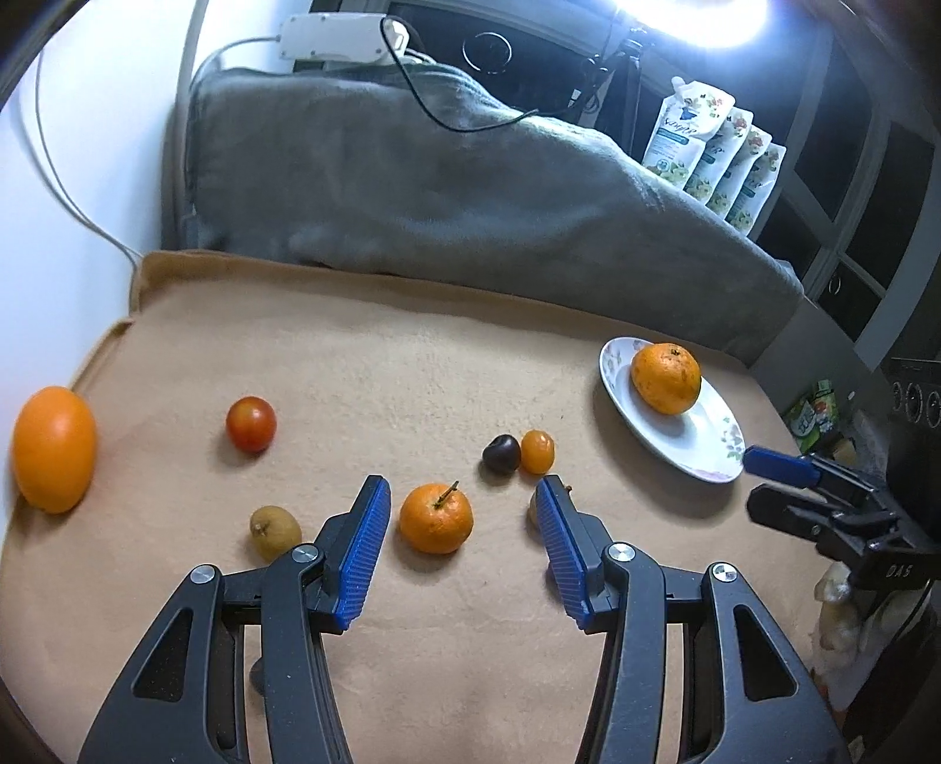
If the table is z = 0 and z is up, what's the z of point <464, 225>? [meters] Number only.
0.082
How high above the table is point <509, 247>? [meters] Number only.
0.073
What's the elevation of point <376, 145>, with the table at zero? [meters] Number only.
0.136
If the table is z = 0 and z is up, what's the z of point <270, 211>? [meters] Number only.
0.065
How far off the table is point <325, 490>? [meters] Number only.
0.000
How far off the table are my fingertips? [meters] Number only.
0.068
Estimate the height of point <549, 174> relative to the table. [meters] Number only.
0.146
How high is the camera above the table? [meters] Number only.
0.181
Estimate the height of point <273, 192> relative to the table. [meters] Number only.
0.083
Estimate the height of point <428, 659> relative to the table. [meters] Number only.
0.000
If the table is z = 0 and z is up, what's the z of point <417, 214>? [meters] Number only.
0.083
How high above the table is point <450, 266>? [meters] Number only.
0.042
